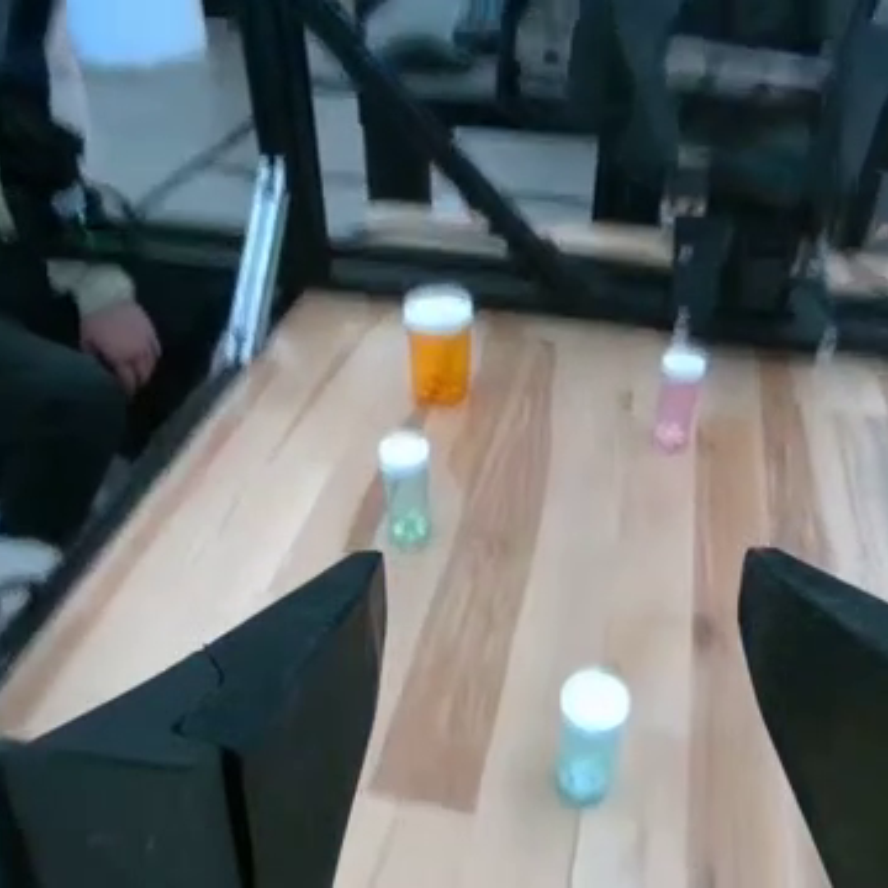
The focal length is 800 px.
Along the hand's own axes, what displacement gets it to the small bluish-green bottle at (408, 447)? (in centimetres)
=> 5.6 centimetres left, 9.3 centimetres down, 29.7 centimetres forward
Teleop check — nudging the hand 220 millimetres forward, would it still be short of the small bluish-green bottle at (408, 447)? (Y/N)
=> Y
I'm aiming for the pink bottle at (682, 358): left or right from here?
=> right
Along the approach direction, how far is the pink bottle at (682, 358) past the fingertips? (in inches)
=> 15.0 inches
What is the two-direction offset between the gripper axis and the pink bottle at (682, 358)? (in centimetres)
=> 10.5 centimetres right, 6.6 centimetres down
